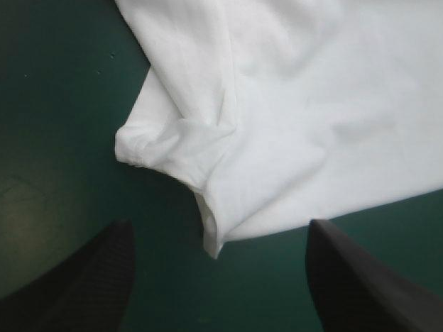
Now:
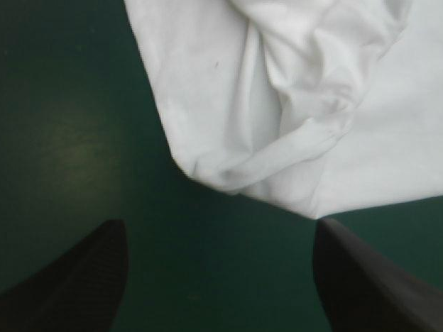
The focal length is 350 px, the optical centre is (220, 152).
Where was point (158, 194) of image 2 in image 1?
[170, 211]
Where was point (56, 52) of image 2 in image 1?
[74, 80]
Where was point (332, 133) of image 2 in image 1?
[323, 144]
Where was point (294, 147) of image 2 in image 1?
[294, 157]
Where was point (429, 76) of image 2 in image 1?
[394, 95]
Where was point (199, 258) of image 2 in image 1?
[211, 273]
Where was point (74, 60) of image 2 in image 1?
[92, 87]
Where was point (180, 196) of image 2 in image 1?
[191, 211]
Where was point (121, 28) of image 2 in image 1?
[136, 58]
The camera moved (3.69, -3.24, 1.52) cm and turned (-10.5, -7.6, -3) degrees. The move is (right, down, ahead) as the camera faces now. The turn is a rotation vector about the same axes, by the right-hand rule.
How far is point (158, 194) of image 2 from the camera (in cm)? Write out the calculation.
Same point in image 1: (170, 211)
Lens distortion: small
With the camera's turn undone = (170, 211) rotated by (10.5, 7.6, 3) degrees = (216, 145)
Shift in x = 216 − 158 = 58 px
Pixels from centre = 216 − 220 = -4 px
Depth = (focal length × move right − pixels from centre × move ahead) / shift = (350 × 3.69 − (-4) × 1.52) / 58 = (1291.5 − (-6.08)) / 58 = 1297.58 / 58 = 22.4 cm
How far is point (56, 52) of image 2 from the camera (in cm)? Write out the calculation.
Same point in image 1: (74, 80)
Lens distortion: small
With the camera's turn undone = (74, 80) rotated by (10.5, 7.6, 3) degrees = (125, 8)
Shift in x = 125 − 56 = 69 px
Pixels from centre = 125 − 220 = -95 px
Depth = (focal length × move right − pixels from centre × move ahead) / shift = (350 × 3.69 − (-95) × 1.52) / 69 = (1291.5 − (-144.4)) / 69 = 1435.9 / 69 = 20.8 cm
